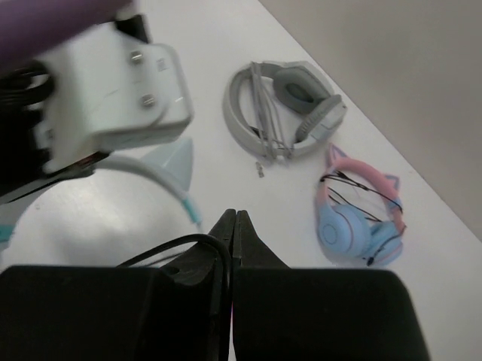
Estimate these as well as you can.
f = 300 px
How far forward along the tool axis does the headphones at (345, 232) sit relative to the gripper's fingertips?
150 millimeters
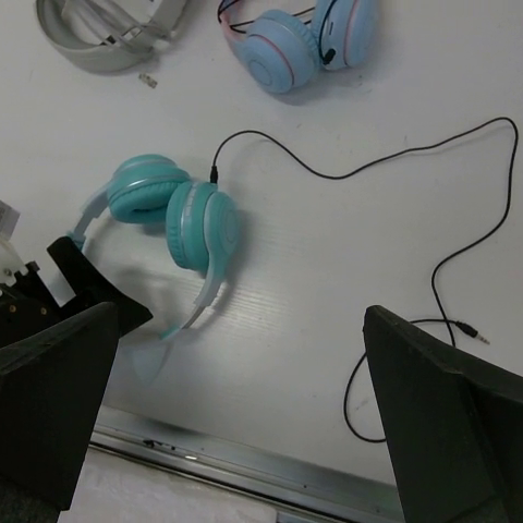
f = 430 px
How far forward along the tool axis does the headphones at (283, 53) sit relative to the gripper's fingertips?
350 millimeters
